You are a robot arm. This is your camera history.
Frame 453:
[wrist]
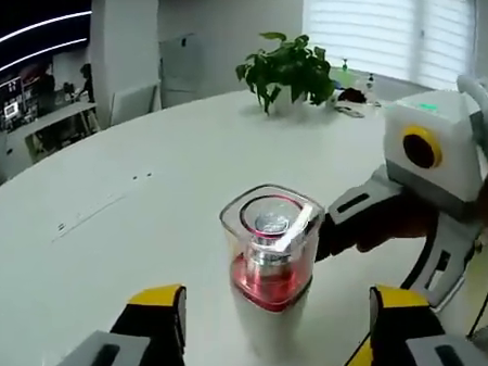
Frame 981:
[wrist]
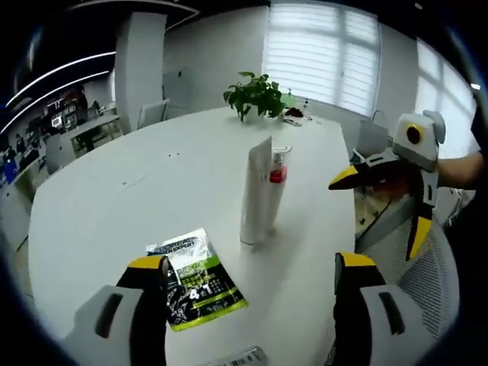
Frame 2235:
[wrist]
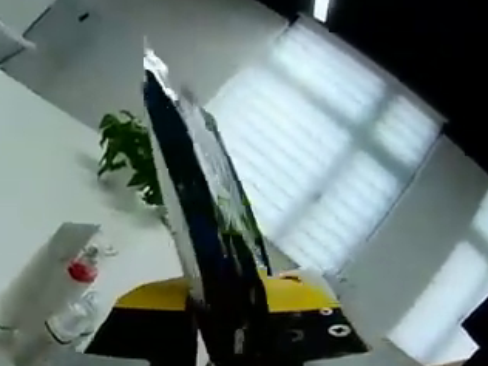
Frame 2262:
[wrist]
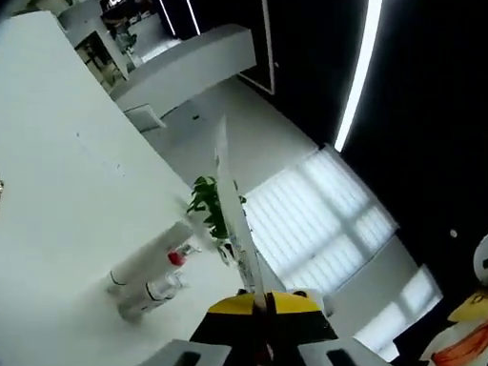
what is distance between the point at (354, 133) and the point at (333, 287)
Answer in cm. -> 212.1 cm
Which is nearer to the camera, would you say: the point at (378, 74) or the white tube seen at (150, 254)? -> the white tube seen at (150, 254)
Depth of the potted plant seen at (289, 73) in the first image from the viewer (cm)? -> 71.5 cm
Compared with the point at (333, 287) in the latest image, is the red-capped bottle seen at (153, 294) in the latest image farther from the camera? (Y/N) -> N
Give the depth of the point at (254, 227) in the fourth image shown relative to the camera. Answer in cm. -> 257.8 cm
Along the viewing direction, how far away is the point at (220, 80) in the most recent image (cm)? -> 300.3 cm
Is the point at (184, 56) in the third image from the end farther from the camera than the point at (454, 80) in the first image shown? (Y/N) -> Y
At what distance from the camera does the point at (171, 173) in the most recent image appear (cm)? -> 136.7 cm
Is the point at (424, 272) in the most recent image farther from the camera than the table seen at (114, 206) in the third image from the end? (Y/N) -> Y
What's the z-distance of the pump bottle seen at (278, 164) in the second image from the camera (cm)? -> 22.3 cm
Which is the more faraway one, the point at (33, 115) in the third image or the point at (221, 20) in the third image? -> the point at (221, 20) in the third image
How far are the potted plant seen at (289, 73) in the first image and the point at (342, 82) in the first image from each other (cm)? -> 88.7 cm
